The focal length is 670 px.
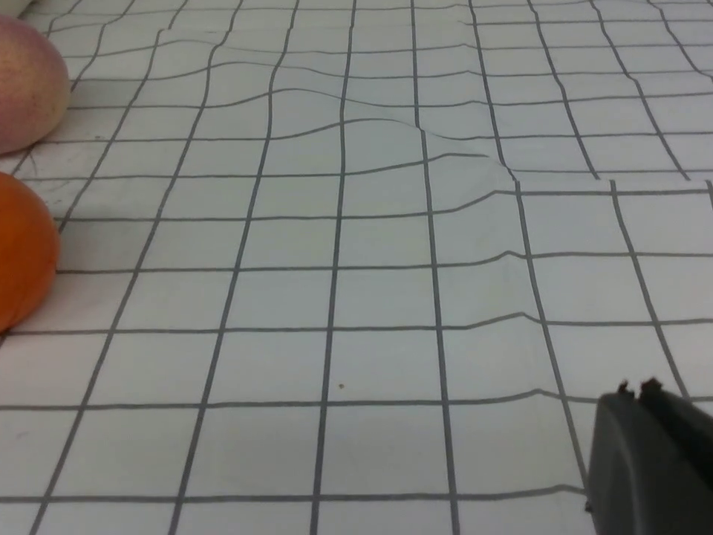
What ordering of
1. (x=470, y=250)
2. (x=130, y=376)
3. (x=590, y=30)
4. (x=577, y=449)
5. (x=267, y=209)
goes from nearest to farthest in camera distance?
1. (x=577, y=449)
2. (x=130, y=376)
3. (x=470, y=250)
4. (x=267, y=209)
5. (x=590, y=30)

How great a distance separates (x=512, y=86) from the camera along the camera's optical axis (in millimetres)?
461

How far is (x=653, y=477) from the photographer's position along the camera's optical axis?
0.273 ft

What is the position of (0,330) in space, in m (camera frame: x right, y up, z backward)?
(-0.151, -0.027, -0.292)

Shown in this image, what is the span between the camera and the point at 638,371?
0.273 m

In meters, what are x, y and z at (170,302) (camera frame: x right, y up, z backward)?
(-0.087, -0.017, -0.316)

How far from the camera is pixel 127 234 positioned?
0.356 m

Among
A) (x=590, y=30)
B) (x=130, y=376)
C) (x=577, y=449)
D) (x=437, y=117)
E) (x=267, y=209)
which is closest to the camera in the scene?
(x=577, y=449)

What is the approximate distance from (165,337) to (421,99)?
0.803 feet

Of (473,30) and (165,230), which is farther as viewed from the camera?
(473,30)

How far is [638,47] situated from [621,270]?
0.255 metres

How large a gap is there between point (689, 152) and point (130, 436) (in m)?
0.336

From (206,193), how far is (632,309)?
23.1 centimetres

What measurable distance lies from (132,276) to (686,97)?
35.9 centimetres

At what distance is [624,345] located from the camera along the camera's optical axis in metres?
0.283

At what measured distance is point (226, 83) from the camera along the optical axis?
47.2 cm

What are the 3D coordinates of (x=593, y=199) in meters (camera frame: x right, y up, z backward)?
(0.126, 0.036, -0.356)

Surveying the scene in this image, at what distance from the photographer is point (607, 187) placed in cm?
36.2

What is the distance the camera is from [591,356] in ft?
0.919

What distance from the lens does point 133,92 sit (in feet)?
1.551

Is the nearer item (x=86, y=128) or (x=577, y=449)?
(x=577, y=449)

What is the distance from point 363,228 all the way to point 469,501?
0.520ft

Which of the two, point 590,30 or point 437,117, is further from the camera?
point 590,30
